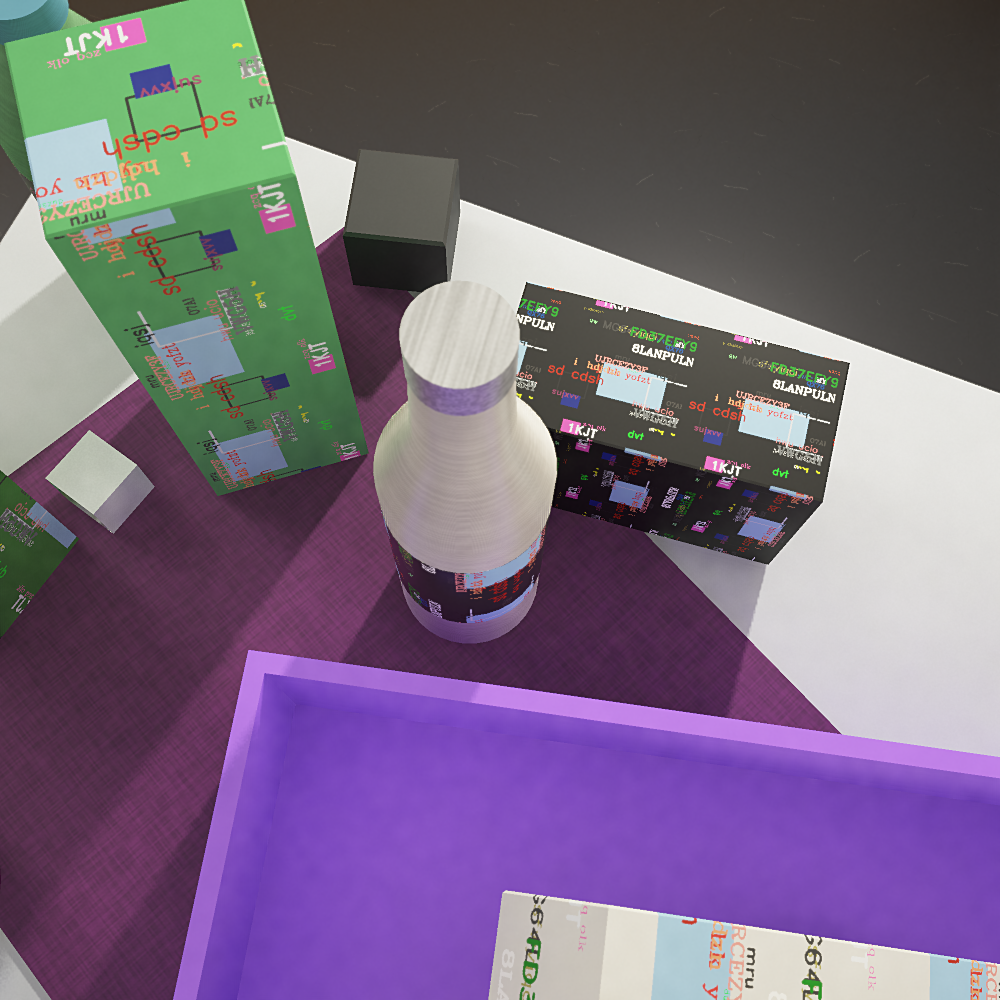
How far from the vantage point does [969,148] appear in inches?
54.21

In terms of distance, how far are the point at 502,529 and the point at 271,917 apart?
0.205 m

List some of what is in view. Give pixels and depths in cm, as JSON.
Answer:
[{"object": "cube", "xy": [100, 481], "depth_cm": 48.5}]

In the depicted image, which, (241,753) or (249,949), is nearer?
(241,753)

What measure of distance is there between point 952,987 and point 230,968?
256mm

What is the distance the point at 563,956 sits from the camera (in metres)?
0.336

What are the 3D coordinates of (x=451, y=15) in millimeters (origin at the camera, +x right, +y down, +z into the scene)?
(-61, -610, 1431)

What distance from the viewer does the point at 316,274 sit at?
368 millimetres

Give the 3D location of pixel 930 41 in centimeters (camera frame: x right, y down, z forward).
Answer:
(54.1, -57.6, 142.8)

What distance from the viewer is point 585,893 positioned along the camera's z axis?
45.6 cm

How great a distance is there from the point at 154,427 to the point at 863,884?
0.365 metres

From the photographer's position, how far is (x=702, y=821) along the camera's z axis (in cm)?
46.6

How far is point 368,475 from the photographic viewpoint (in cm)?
51.7

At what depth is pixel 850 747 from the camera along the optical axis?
0.406 metres

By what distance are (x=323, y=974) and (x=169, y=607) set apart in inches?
6.52

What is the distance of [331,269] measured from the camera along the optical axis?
55.1 cm

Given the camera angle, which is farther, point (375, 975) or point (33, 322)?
point (33, 322)

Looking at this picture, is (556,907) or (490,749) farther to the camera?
(490,749)
